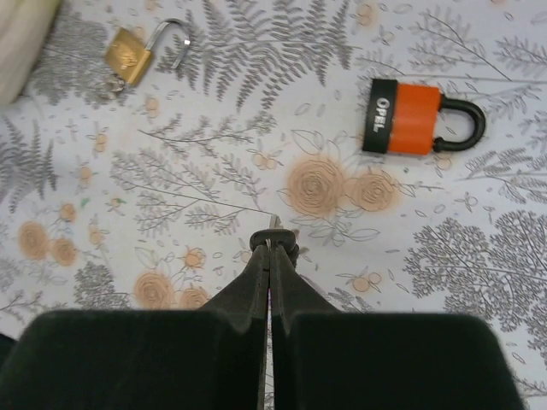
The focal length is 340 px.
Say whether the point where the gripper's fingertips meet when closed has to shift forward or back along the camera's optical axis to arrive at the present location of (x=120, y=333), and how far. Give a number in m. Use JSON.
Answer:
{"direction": "back", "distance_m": 0.116}

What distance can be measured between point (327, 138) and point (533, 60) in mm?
130

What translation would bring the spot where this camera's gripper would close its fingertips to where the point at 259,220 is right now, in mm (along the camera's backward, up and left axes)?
(-111, 10, 10)

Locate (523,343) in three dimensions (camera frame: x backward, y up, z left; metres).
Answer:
(-0.215, -0.088, -0.162)

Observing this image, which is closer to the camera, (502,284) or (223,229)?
(502,284)

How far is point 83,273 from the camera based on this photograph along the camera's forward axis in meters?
0.318

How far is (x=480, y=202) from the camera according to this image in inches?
8.46

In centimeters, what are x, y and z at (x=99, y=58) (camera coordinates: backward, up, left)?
(-29.0, 13.1, 15.2)

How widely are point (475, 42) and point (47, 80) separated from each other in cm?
35.2

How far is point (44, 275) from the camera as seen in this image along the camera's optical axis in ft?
1.094

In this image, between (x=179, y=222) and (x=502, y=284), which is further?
(x=179, y=222)

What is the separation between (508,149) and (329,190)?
0.377 feet

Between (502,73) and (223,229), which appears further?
(223,229)

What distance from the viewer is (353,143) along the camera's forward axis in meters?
0.235

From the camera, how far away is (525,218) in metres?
0.208

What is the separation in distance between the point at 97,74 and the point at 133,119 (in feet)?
0.178

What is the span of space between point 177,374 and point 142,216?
11.10 inches

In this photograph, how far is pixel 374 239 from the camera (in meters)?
0.237

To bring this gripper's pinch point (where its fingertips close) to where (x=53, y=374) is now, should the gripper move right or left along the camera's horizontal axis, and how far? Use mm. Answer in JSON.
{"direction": "left", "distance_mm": 19}

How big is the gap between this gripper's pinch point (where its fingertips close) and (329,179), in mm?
109

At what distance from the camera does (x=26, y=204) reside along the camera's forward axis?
33.1cm

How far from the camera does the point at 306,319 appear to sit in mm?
35

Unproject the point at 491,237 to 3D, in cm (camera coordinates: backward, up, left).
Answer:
(-21.5, -1.8, -14.0)

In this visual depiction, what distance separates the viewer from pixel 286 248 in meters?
0.155
